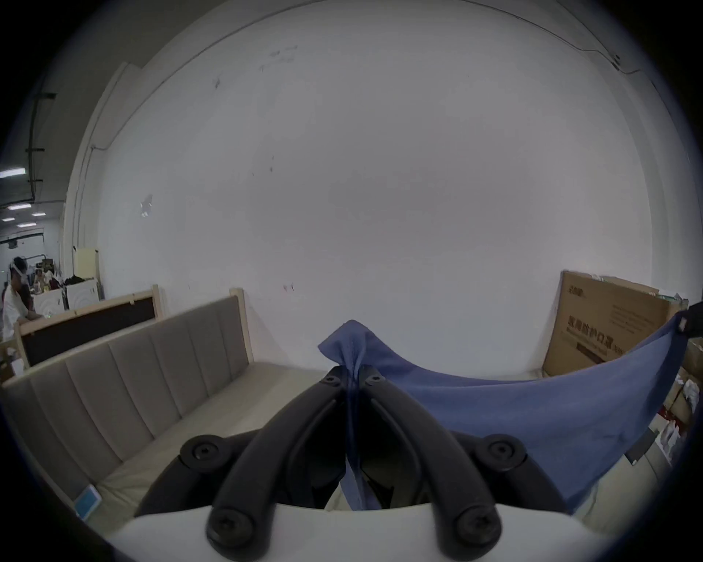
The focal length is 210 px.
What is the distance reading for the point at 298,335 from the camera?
90.6cm

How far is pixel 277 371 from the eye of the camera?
88.4 centimetres

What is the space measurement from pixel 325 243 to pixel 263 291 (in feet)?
1.226

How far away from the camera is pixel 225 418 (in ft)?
1.742

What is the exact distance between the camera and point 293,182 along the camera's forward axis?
80.6 centimetres

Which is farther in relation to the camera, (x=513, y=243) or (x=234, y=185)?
(x=234, y=185)

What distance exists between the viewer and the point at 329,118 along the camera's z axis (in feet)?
2.404

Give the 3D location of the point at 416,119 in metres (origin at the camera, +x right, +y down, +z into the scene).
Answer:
(0.268, -0.676, 0.667)

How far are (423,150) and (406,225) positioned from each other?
319 millimetres

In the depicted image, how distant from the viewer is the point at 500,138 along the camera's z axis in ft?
1.971

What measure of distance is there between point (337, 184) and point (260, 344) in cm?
83.5

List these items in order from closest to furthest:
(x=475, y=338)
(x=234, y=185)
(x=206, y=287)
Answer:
(x=475, y=338) < (x=234, y=185) < (x=206, y=287)

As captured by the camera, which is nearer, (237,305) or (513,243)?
(513,243)

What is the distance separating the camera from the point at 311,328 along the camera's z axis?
88.9cm

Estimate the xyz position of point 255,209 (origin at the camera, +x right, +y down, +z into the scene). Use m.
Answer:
(-0.441, -0.335, 0.856)

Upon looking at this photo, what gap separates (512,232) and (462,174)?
0.311 metres

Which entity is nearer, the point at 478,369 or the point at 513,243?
the point at 513,243

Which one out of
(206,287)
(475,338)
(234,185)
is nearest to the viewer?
(475,338)

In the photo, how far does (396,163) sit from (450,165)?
0.216m

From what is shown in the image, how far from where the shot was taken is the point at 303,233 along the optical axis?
83.1cm

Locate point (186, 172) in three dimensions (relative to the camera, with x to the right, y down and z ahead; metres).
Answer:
(-1.034, -0.688, 0.916)

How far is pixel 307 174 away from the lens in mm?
790

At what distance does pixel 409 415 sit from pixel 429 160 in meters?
0.865
